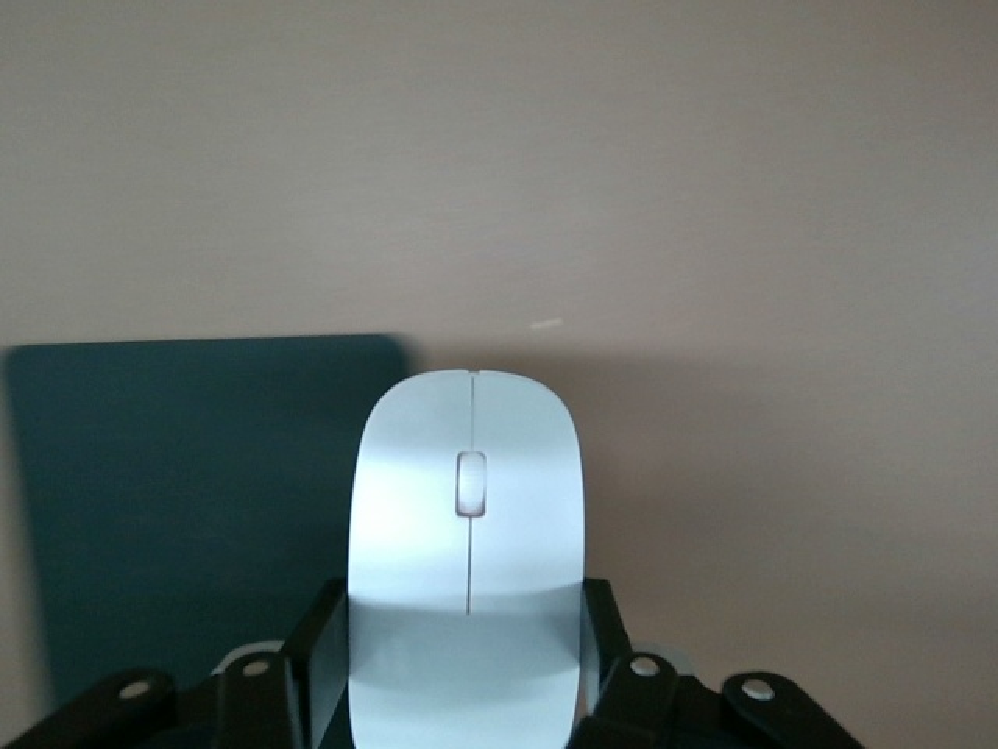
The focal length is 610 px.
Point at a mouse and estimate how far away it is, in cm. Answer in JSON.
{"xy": [465, 554], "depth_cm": 14.6}
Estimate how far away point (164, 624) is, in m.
0.250
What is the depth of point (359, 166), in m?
0.227
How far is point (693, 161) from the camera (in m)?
0.231
